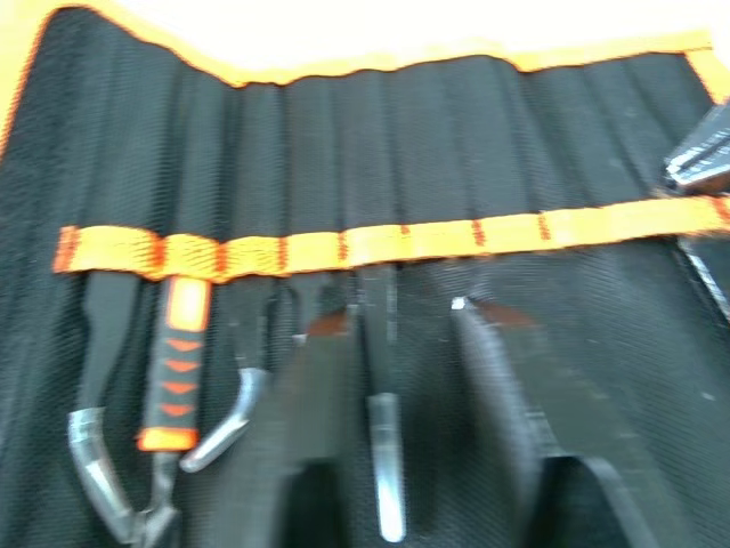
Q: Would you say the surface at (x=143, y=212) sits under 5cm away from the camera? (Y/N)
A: N.
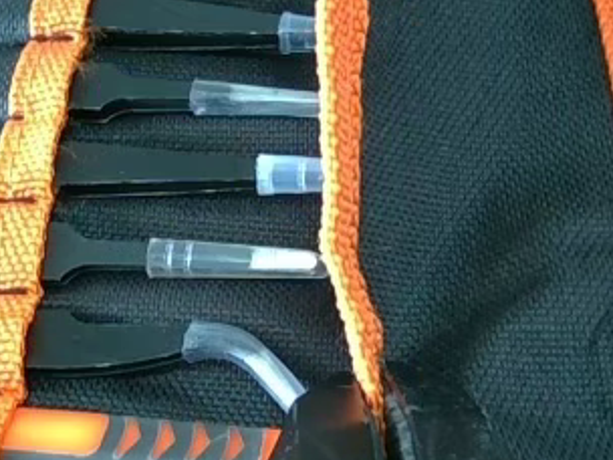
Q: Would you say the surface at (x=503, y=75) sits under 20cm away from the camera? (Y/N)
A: Y.
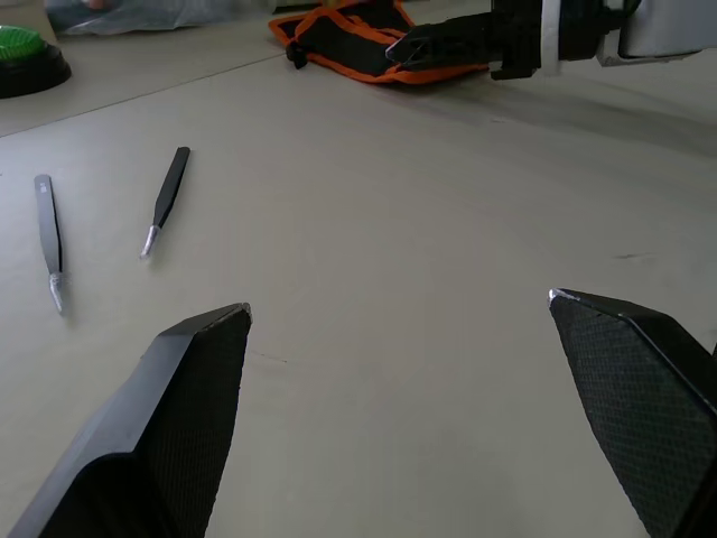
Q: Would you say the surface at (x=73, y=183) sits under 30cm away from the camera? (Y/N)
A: Y.
